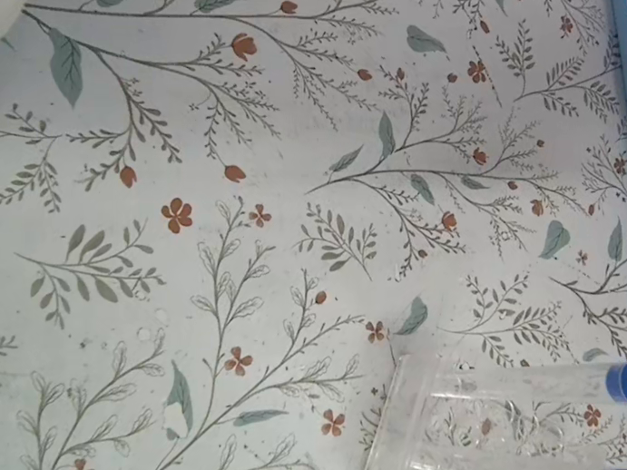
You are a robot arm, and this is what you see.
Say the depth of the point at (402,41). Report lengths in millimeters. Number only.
409
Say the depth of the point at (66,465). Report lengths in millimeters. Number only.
291
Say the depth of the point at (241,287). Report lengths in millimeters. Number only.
336
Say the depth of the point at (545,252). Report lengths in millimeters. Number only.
420
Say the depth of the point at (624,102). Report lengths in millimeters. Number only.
483
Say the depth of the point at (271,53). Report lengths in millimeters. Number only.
370
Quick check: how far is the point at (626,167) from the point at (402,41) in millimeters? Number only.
211
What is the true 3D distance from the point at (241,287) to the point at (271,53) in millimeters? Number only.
134
